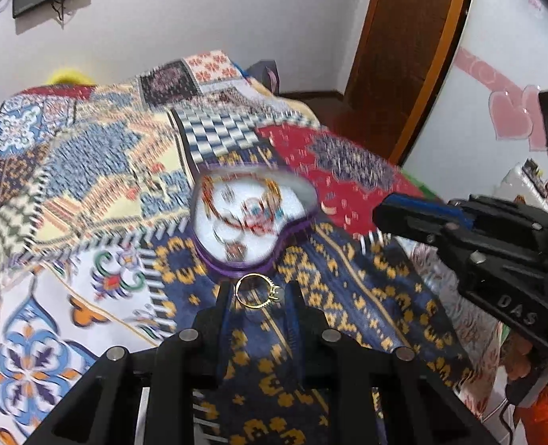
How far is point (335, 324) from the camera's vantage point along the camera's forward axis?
0.150m

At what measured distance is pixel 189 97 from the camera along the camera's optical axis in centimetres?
50.3

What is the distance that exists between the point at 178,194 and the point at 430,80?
1110 mm

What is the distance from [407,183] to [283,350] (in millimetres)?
250

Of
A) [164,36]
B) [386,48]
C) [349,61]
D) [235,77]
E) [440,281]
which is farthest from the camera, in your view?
[349,61]

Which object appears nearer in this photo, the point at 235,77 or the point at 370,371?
the point at 370,371

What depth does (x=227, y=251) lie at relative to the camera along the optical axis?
151 millimetres

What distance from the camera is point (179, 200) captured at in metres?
0.211

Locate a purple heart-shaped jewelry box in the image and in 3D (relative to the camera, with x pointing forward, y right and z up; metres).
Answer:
(252, 218), at (0.179, -0.015, 0.003)

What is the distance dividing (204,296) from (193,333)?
0.265 ft

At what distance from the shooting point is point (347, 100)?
191.7 centimetres

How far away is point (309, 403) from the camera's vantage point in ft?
0.364

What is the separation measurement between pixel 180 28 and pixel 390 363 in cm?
147.1

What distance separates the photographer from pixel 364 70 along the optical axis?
161.5cm

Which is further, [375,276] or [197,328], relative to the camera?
[375,276]

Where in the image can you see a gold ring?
(258, 295)

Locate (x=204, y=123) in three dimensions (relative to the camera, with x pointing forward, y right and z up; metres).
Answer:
(0.281, -0.086, 0.125)

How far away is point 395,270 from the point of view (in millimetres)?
174

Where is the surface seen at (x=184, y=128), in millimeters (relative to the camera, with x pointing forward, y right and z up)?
(263, -106, 113)
